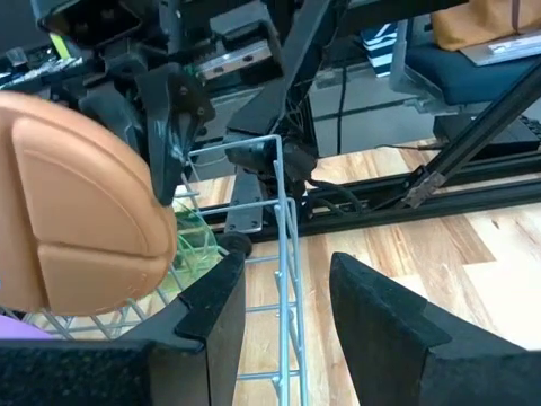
[request] Could you check which is nearer to the camera, pixel (443, 326) or pixel (309, 61)?
[reply] Pixel (443, 326)
[request] So how far away from us is pixel (41, 162) in this picture?
[reply] 17.6 cm
[request] Now determine: pixel (361, 141) or pixel (296, 148), which is farther from the camera?
[reply] Pixel (361, 141)
[request] What's the distance from my viewpoint to pixel (287, 169)?
[reply] 40.0 cm
[request] how far away is pixel (462, 250) from the camera in this shot
[reply] 40.4 cm
